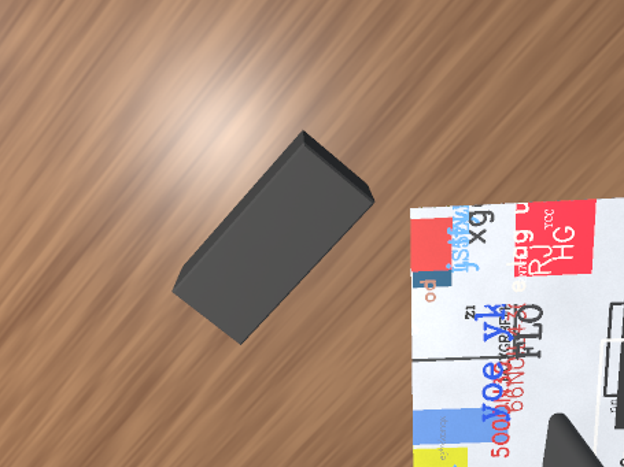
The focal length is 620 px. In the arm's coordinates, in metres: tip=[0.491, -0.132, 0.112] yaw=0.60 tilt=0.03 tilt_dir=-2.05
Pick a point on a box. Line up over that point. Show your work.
Box: at (273, 237)
Spot straight below the gripper: (278, 270)
Gap right in the picture ≈ -0.002 m
Gap up in the picture ≈ 0.013 m
Picture right, in the arm's axes = (cos(yaw), sin(yaw)) = (cos(0.60), sin(0.60)) = (0.825, 0.565)
Picture up, in the arm's axes = (-sin(yaw), cos(yaw)) = (-0.565, 0.825)
Move = gap right × picture right + gap up × picture up = -0.002 × (0.825, 0.565) + 0.013 × (-0.565, 0.825) = (-0.009, 0.010) m
Target = tip + move = (0.491, -0.132) + (-0.009, 0.010) = (0.482, -0.122) m
Length of the move = √((-0.009)² + 0.010²) = 0.013 m
Lined up before the move (within 0.02 m)? 0.013 < 0.02, so yes
